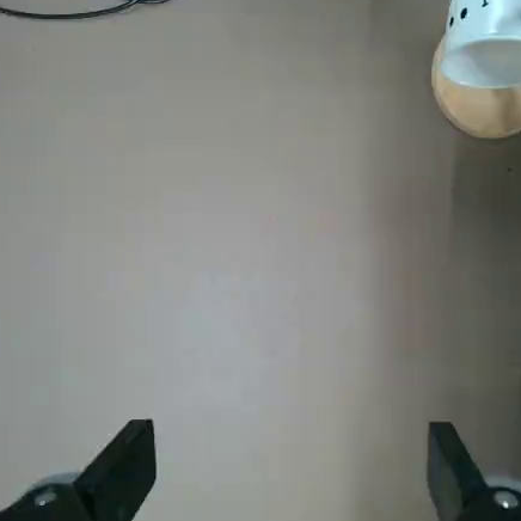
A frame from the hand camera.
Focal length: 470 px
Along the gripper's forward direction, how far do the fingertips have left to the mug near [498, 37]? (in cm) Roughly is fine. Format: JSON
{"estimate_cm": 24}
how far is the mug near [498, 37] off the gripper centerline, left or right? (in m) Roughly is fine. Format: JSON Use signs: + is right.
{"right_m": 0.15}
